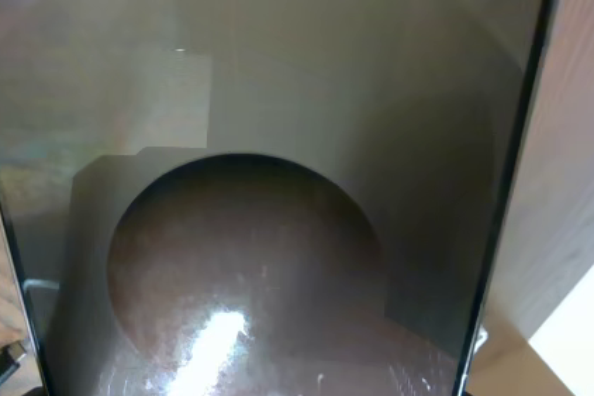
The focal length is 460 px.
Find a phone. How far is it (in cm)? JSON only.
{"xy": [251, 152], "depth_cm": 6.8}
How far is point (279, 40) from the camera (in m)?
0.06
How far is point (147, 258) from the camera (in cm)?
7.4
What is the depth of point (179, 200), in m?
0.07
